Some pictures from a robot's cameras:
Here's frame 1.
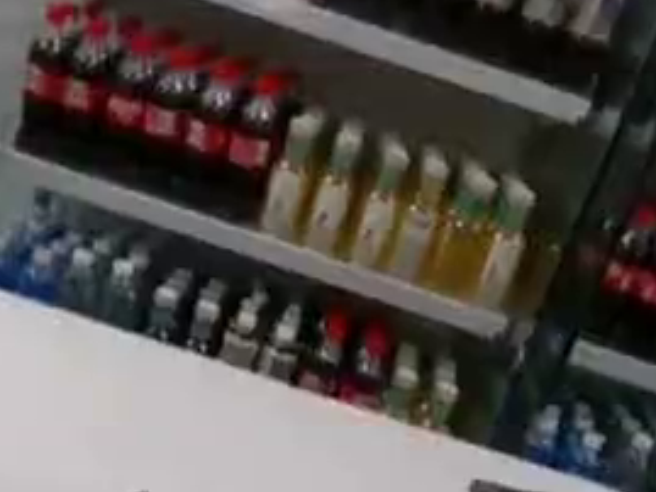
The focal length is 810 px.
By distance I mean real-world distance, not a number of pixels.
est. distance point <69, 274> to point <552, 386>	2.7 ft.
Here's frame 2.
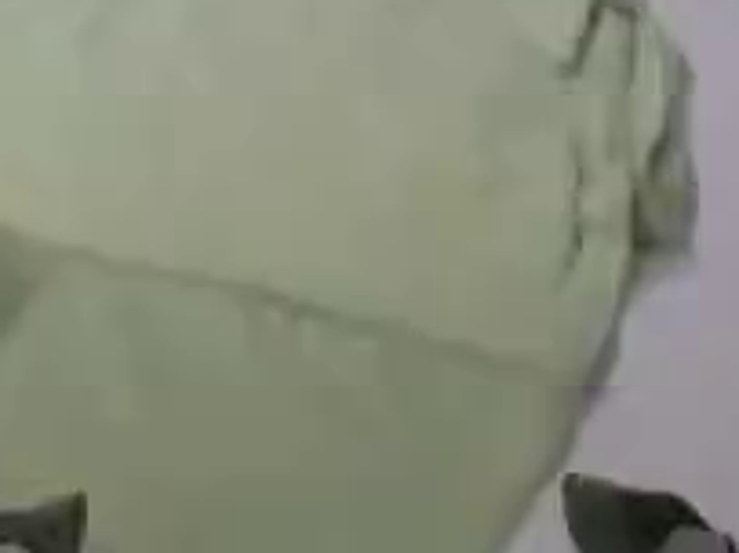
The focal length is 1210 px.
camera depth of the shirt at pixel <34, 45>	1.4 ft.
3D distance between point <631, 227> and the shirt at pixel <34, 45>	0.7 ft.
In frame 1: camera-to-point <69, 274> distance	4.5 ft.
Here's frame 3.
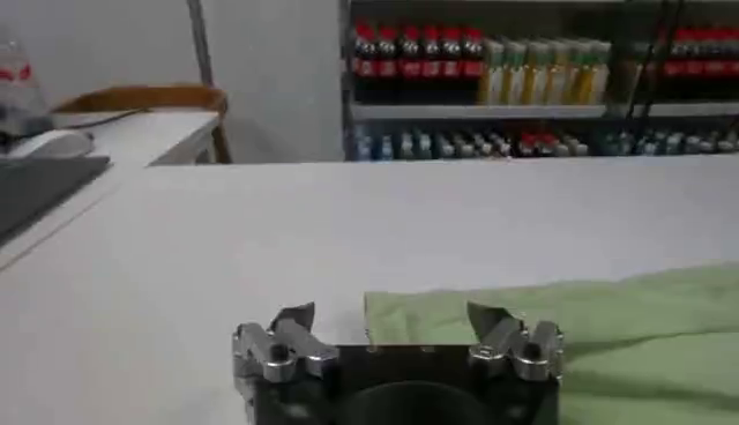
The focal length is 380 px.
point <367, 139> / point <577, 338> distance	4.1 ft.
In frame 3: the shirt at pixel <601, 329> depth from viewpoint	0.9 ft.
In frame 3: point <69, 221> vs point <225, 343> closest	Point <225, 343>.
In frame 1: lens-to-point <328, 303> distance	5.0 ft.
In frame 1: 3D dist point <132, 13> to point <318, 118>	1.5 ft.
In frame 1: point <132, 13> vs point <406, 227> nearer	Point <406, 227>.
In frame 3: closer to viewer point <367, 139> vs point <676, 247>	Point <676, 247>.
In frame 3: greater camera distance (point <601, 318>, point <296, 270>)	Point <296, 270>.
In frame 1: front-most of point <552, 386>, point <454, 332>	Point <552, 386>.
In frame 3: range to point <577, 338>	0.9 ft.
